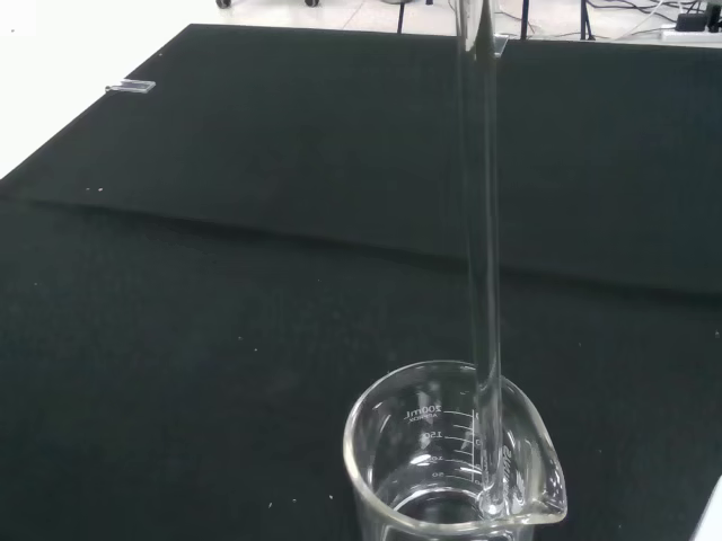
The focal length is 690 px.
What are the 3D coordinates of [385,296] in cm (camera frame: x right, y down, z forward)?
(1.3, 1.6, 42.0)

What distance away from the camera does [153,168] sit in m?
0.550

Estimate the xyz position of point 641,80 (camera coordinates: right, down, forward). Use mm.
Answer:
(235, -163, 591)

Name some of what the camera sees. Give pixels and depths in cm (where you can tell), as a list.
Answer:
- beaker (451,475)
- rod (482,224): 45.8 cm

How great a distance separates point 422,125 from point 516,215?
0.139 metres

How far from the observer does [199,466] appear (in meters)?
0.342

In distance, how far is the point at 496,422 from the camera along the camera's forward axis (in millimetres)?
255

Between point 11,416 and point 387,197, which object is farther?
point 387,197

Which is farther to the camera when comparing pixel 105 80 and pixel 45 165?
pixel 105 80

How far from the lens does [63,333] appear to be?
0.419 m

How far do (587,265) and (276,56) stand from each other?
1.315 ft

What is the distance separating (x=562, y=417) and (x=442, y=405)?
0.109 meters

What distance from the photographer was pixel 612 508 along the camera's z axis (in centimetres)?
30.9

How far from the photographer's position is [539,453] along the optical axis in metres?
0.229

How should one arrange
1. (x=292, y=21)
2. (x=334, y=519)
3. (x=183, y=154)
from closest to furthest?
(x=334, y=519) → (x=183, y=154) → (x=292, y=21)

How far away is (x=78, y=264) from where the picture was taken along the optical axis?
46.7 cm

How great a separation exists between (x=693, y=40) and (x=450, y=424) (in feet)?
7.670

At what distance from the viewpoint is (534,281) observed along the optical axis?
420 mm
